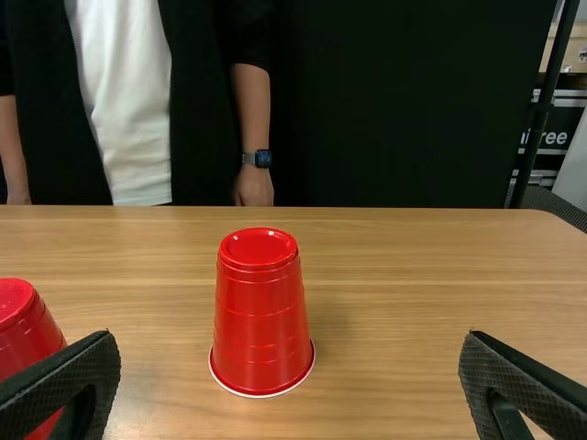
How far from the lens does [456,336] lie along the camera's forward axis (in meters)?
0.349

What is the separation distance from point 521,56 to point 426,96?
0.652 ft

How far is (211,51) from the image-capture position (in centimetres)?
60.6

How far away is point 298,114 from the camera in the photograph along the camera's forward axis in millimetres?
757

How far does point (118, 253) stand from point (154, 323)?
0.170m

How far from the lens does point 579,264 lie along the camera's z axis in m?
0.469

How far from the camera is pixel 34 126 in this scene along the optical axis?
629 millimetres

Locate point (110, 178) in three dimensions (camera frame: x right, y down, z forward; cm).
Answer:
(-33.3, -8.2, 66.6)

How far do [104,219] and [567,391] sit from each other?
2.084 feet

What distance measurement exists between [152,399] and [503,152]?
840mm

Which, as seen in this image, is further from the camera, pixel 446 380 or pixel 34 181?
pixel 34 181

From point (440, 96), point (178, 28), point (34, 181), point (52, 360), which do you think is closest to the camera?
point (52, 360)

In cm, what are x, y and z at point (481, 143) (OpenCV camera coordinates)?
(42.9, -17.4, 78.4)

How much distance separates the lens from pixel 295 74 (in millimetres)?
727

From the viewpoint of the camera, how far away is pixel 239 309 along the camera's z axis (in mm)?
266

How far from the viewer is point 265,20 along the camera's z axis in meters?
0.631

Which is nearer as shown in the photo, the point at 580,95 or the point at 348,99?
the point at 348,99

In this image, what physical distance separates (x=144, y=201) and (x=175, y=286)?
1.058 ft

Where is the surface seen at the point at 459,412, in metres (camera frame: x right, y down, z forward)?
(0.133, 0.149, 0.274)

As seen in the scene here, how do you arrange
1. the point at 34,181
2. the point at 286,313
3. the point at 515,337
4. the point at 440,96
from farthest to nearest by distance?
the point at 440,96, the point at 34,181, the point at 515,337, the point at 286,313

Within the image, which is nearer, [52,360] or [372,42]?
[52,360]

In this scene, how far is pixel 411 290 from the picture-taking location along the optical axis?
16.46 inches

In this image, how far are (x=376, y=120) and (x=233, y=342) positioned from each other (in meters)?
0.620
